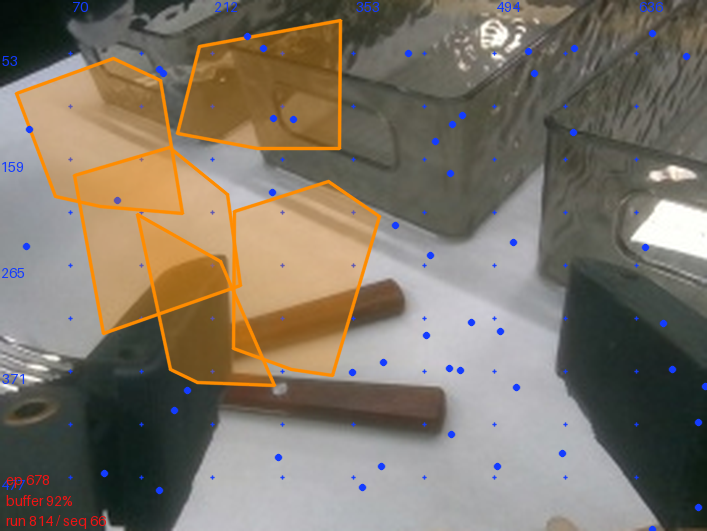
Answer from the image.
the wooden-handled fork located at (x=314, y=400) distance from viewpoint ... 21.2 centimetres
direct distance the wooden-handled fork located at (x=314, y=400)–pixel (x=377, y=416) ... 2.4 centimetres
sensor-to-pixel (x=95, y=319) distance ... 27.4 centimetres
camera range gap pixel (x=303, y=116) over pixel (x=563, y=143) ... 14.1 centimetres
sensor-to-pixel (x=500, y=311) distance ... 24.4 centimetres
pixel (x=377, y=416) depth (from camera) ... 20.6 centimetres
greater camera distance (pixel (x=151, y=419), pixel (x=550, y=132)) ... pixel (x=550, y=132)
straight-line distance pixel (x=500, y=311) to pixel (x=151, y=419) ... 19.8 centimetres
